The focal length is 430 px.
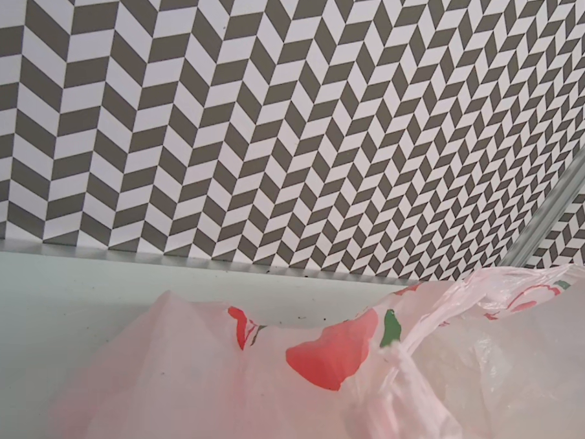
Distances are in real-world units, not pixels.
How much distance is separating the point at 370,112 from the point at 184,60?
196 mm

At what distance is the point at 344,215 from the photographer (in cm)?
58.3

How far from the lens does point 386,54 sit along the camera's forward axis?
18.96 inches

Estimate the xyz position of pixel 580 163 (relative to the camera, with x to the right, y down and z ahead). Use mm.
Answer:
(506, -99, 681)

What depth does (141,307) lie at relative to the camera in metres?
0.436

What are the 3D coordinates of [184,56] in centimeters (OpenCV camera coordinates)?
(-8.2, -12.5, 43.0)

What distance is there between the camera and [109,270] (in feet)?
1.504

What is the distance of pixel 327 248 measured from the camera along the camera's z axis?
0.602m

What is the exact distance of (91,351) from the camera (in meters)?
0.386

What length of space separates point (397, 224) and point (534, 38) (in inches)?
11.38

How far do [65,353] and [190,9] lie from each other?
273mm

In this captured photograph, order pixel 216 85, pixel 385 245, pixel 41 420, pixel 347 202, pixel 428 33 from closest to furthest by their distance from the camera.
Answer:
pixel 41 420, pixel 216 85, pixel 428 33, pixel 347 202, pixel 385 245

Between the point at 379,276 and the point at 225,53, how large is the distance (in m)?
0.373

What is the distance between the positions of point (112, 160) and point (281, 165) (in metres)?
0.156

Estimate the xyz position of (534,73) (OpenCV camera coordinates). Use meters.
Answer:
(0.328, -0.188, 0.553)

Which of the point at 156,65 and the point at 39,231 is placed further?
the point at 39,231

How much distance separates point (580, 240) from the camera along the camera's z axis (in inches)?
26.90

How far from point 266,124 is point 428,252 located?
34.4 centimetres

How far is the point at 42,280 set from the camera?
0.426 meters

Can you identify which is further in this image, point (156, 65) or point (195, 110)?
point (195, 110)

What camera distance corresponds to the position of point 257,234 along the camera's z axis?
1.816ft

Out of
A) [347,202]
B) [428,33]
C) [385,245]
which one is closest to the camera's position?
[428,33]

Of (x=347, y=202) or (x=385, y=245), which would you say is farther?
(x=385, y=245)
